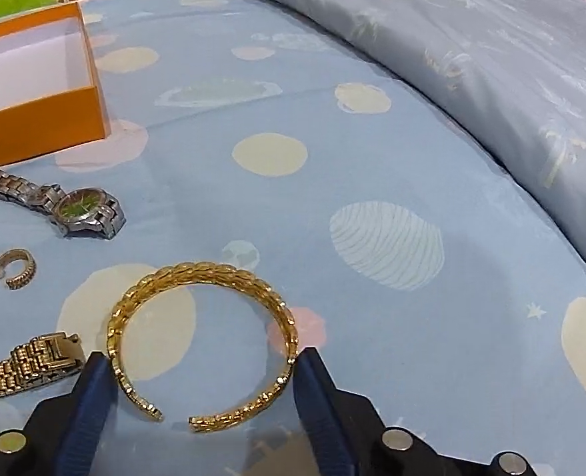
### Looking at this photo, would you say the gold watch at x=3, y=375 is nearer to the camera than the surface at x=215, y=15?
Yes

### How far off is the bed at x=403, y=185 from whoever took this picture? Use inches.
7.5 inches

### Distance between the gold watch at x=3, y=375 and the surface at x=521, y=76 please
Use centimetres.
33.8 centimetres

